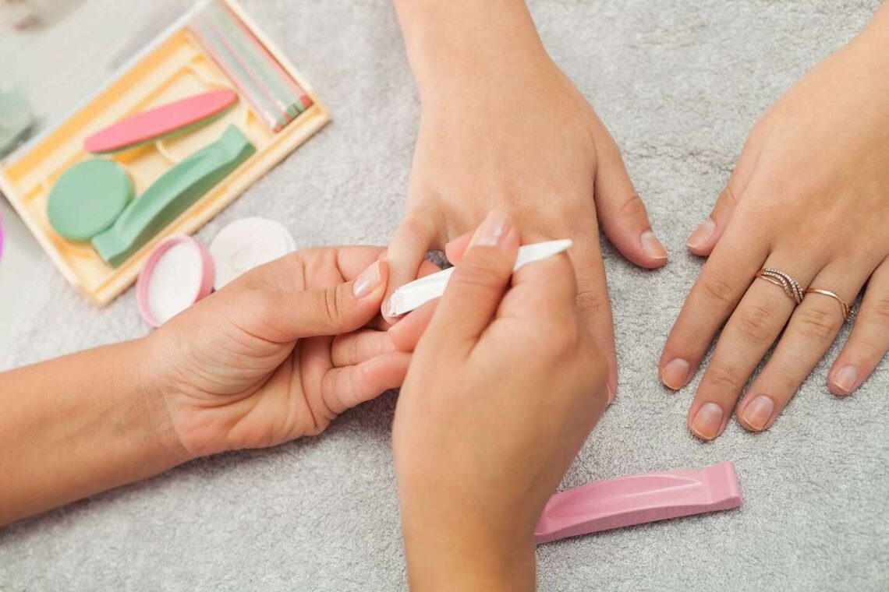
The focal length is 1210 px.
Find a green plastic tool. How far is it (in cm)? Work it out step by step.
Location: (172, 196)
Opposite edges: (101, 255), (243, 135)
Apparent size = sqrt((243 - 101)^2 + (255 - 135)^2) = 186 px
Physical size: about 9.0 cm
Distance = focal length * physical size / apparent size = 1210 * 9.0 / 186 = 58.5 cm
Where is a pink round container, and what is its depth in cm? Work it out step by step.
Location: (173, 279)
Opposite edges: (145, 322), (200, 242)
Apparent size = sqrt((200 - 145)^2 + (322 - 242)^2) = 97 px
Physical size: about 4.6 cm
Distance = focal length * physical size / apparent size = 1210 * 4.6 / 97 = 57.4 cm
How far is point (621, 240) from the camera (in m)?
0.54
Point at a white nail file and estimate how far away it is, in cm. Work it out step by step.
Location: (442, 278)
Opposite edges: (388, 304), (570, 241)
Apparent size = sqrt((570 - 388)^2 + (304 - 241)^2) = 193 px
Physical size: about 7.6 cm
Distance = focal length * physical size / apparent size = 1210 * 7.6 / 193 = 47.6 cm
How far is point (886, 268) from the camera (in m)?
0.51
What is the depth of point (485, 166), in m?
0.54
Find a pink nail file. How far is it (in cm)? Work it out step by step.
Location: (639, 502)
Opposite edges: (538, 521), (737, 482)
Apparent size = sqrt((737 - 538)^2 + (521 - 482)^2) = 203 px
Physical size: about 8.5 cm
Distance = focal length * physical size / apparent size = 1210 * 8.5 / 203 = 50.7 cm
